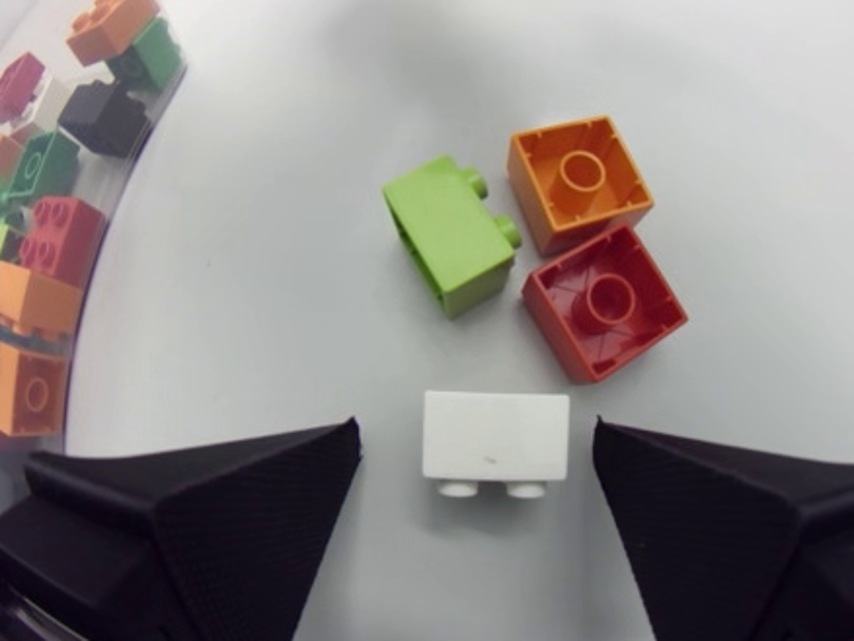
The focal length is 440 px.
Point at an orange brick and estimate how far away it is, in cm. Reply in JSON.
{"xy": [582, 180], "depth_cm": 12.2}
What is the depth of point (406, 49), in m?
0.15
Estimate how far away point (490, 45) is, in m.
0.15
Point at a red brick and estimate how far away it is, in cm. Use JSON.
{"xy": [605, 299], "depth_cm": 11.5}
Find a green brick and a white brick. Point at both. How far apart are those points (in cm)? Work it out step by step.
Green brick: pixel (449, 234), depth ≈ 10.0 cm
White brick: pixel (494, 439), depth ≈ 9.2 cm
Gap across the image ≈ 4.6 cm
Depth gap = 10.0 - 9.2 = 0.8 cm
Distance = sqrt(gap across the image^2 + depth gap^2) = sqrt(4.6^2 + 0.8^2) = 4.7 cm
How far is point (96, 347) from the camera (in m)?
0.12
